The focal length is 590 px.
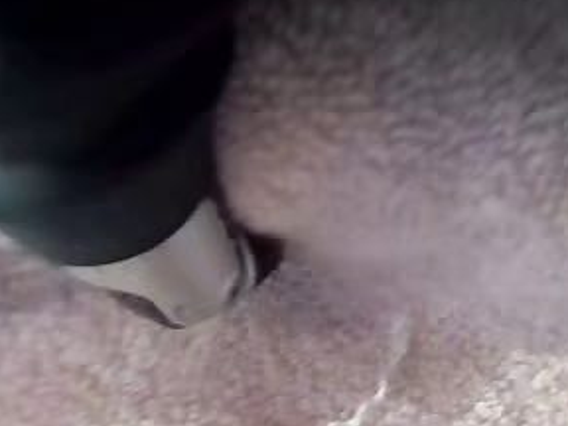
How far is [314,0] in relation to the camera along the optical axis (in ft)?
0.311

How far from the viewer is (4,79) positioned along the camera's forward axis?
0.167ft

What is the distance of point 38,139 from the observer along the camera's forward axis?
59 mm

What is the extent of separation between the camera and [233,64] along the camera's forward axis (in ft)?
0.293

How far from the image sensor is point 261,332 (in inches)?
4.65
